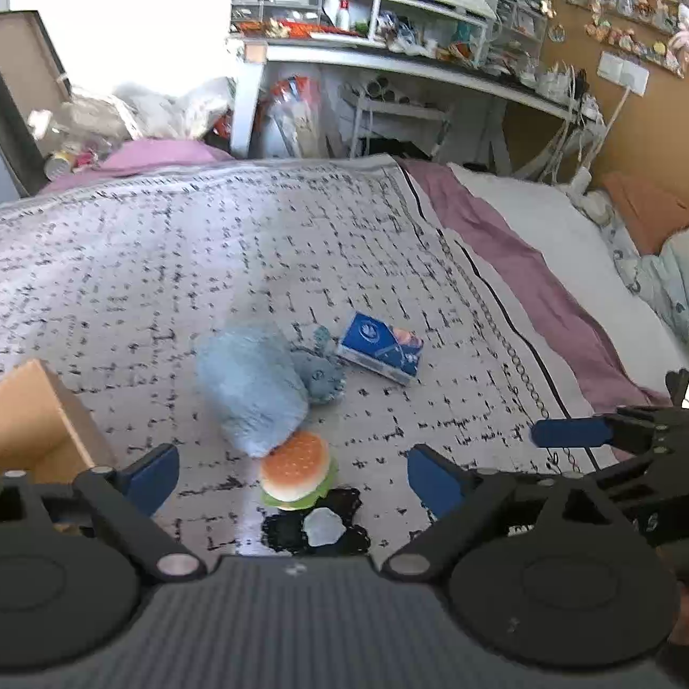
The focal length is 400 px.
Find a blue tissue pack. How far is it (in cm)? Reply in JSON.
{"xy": [380, 348], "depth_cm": 34.0}
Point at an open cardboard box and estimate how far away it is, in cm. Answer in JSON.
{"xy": [6, 436], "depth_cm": 23.3}
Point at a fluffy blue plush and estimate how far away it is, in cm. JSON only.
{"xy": [251, 391], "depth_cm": 25.2}
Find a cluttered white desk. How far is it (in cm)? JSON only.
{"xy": [383, 64], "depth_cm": 58.0}
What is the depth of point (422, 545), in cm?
6.4
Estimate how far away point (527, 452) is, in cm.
30.7
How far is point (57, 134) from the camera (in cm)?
64.4
